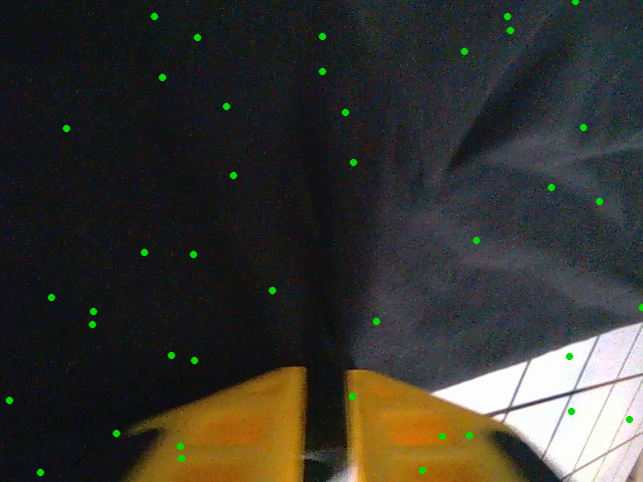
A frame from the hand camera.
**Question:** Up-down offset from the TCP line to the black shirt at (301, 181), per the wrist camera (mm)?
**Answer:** up 40

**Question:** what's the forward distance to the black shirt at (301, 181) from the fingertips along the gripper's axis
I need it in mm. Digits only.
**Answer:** 32

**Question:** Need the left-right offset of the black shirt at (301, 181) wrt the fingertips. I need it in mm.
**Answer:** left 6

